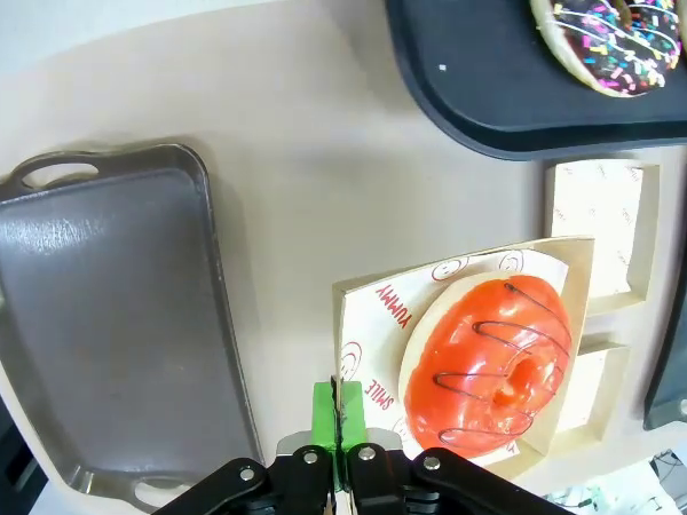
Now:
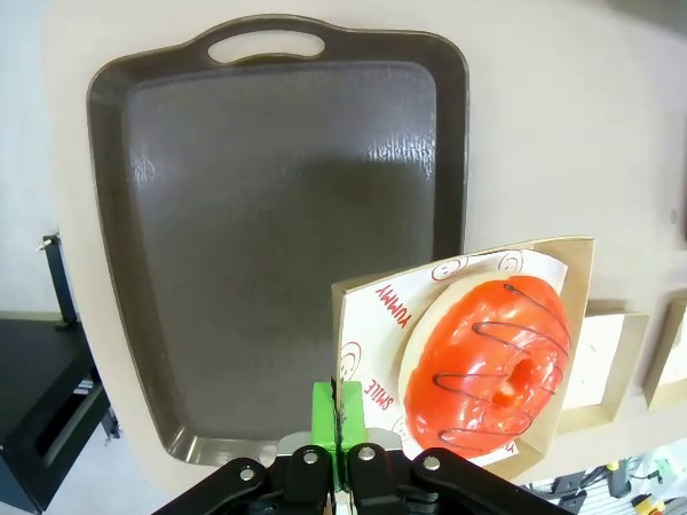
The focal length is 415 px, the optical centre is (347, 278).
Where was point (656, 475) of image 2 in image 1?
[590, 503]
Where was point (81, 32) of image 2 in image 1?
out of view
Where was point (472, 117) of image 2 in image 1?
[236, 208]
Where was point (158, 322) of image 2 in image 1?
[40, 385]
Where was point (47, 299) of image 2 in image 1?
hidden
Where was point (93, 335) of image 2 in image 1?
[4, 393]
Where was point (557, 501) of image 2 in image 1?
out of view
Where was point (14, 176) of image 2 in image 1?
out of view
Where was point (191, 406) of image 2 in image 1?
[79, 450]
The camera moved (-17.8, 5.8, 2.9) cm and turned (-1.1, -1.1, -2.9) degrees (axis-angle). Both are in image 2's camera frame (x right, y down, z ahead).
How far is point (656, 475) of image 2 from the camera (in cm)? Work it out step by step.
In image 1: (590, 503)
Lens distortion: too large to triangulate
Depth by eye ≈ 66.6 cm
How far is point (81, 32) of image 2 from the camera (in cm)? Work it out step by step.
In image 1: out of view, so can't triangulate
Depth by eye ≈ 25.4 cm
